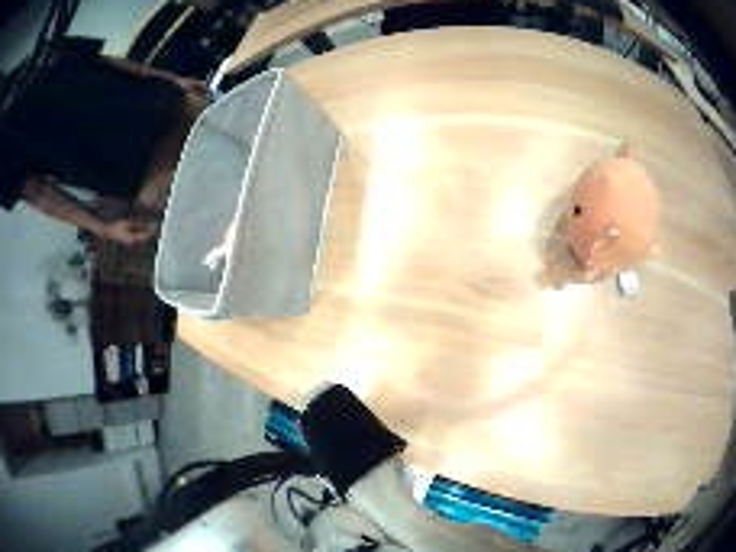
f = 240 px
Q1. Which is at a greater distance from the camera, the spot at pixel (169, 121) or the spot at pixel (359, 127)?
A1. spot at pixel (169, 121)

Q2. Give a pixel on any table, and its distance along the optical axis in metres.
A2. (466, 382), 0.266m

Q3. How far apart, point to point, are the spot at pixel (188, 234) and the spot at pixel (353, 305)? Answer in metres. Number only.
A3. 0.329

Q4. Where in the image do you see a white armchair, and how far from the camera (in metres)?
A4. No white armchair in this image

